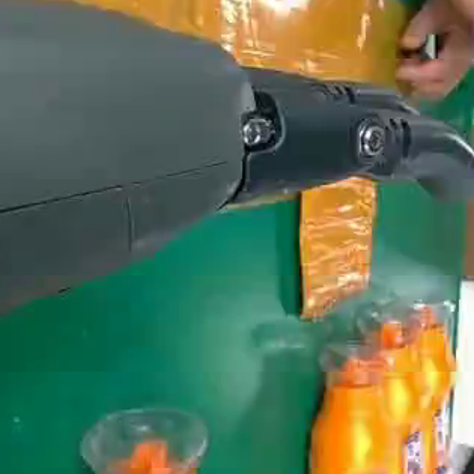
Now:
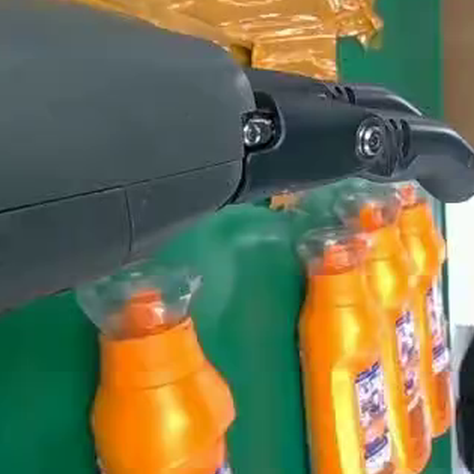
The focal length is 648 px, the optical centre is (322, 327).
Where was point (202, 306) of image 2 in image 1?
[222, 410]
